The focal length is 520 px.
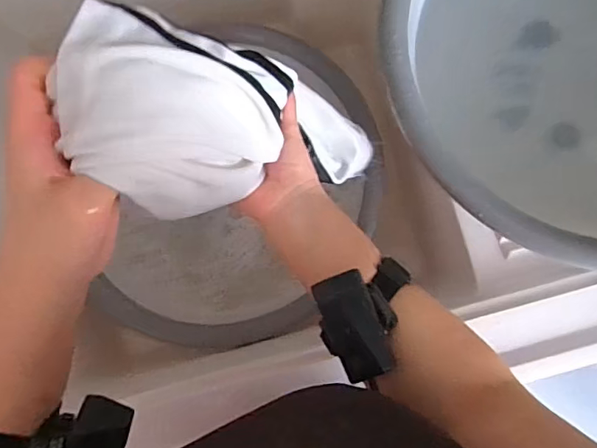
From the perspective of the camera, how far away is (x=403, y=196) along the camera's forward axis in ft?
2.22

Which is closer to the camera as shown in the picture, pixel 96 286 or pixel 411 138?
pixel 411 138

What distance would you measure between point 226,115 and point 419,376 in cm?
21.1

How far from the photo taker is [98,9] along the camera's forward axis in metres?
0.28

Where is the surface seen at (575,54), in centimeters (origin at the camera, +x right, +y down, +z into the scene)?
(27.0, -16.6, 46.9)

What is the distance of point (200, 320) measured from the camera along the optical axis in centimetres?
68.8

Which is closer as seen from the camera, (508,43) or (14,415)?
(14,415)

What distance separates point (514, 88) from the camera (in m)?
0.49

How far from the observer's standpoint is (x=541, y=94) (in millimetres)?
480

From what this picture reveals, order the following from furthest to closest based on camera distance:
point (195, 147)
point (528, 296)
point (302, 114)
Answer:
point (302, 114), point (528, 296), point (195, 147)

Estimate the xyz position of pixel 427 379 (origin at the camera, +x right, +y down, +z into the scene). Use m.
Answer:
(0.086, 0.101, 0.338)

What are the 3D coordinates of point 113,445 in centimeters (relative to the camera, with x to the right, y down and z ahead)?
(-10.2, 12.3, 31.1)

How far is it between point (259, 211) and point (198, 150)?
0.371 feet

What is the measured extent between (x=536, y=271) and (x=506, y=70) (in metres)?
0.20

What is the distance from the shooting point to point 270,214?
42.2 cm

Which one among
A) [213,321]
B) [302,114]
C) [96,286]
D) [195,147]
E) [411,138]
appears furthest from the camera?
[213,321]

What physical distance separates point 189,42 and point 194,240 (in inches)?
14.00

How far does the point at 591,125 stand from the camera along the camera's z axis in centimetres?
45.1

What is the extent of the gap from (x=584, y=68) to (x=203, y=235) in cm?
45.8

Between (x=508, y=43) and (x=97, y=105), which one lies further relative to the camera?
(x=508, y=43)

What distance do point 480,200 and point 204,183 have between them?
0.657 ft

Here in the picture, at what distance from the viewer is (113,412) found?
1.050ft

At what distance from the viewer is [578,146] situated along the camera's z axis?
457 millimetres
